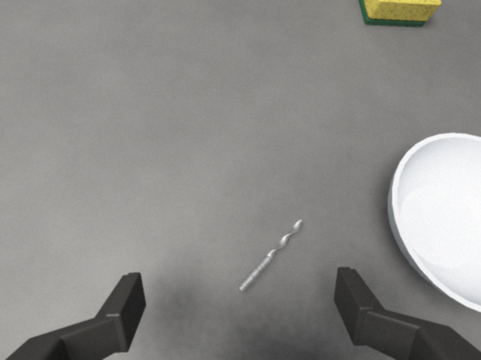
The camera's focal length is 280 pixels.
The arm brings its fingertips to the bowl @ (441, 214) by translating the gripper 14.4 centimetres right, 0.0 centimetres up and 6.9 centimetres forward.
The lateral correction needed for pixel (10, 93) is to the left.
The gripper-frame move from the fingertips to pixel (200, 181) is 2.6 centimetres left, 2.3 centimetres up and 7.7 centimetres forward.
